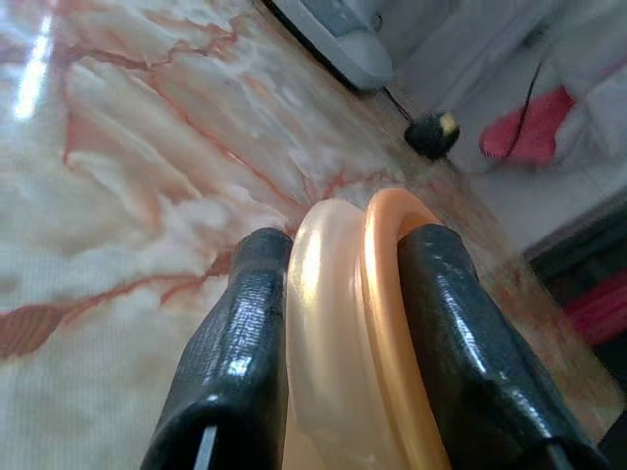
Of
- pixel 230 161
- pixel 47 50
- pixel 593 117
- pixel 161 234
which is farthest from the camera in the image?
pixel 593 117

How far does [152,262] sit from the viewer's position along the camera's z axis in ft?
0.543

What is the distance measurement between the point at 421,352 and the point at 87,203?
150 mm

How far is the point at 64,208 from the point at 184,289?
2.18 inches

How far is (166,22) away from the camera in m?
0.305

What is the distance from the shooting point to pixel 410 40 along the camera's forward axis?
87.7cm

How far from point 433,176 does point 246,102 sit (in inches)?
13.62

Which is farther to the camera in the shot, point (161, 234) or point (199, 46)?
point (199, 46)

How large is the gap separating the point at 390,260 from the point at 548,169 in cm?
77.6

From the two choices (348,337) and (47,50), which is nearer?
(348,337)

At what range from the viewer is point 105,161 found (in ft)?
0.596

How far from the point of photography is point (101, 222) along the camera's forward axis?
0.161 m

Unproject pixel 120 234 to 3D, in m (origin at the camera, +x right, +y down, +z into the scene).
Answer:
(-0.080, 0.000, 0.164)

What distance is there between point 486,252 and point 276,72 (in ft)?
1.141

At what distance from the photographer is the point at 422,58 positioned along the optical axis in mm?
850

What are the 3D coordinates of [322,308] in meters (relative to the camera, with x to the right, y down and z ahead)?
(0.001, 0.013, 0.070)

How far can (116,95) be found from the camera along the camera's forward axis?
0.704 ft

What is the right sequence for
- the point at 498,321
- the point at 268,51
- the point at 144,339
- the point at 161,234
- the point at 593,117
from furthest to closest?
the point at 593,117 → the point at 268,51 → the point at 161,234 → the point at 144,339 → the point at 498,321

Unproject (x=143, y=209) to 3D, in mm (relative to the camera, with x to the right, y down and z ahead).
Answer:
(-78, -11, 180)

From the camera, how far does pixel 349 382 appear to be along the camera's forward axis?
0.065m

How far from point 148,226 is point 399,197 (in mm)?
120

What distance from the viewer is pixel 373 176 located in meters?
0.406
